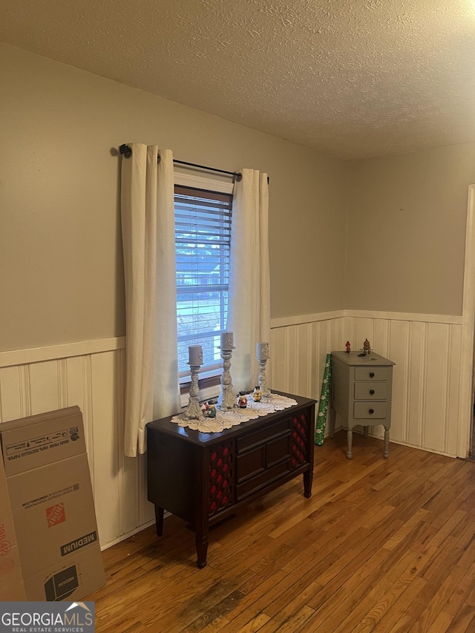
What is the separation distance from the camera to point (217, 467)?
2355mm

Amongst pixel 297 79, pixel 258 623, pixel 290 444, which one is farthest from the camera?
pixel 290 444

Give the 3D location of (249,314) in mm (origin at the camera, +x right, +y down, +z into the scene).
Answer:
(80, -15, 3023)

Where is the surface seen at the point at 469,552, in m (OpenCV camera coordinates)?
(1.22, 1.24, 2.44)

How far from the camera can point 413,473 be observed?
3375 millimetres

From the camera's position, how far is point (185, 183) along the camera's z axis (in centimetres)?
272

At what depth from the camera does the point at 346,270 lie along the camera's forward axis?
13.8 feet

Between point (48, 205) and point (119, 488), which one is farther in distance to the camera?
point (119, 488)

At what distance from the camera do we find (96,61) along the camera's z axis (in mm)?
2113

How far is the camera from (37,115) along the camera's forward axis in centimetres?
207

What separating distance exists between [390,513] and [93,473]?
1.77 m

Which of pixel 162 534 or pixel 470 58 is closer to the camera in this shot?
pixel 470 58

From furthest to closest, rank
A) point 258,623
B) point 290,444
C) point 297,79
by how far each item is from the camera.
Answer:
point 290,444
point 297,79
point 258,623

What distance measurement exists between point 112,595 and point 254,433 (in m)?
1.03

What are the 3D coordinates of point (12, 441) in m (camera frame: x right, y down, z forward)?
(-0.94, 0.52, 1.93)

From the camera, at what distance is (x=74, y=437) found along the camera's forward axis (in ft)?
6.95

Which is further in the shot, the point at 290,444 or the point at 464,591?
the point at 290,444

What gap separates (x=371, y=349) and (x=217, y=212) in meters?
1.96

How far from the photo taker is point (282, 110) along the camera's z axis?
9.08ft

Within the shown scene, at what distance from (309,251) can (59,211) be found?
2.13 m

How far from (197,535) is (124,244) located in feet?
4.96

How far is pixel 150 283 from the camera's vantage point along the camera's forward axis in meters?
2.43

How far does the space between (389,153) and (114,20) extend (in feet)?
8.73
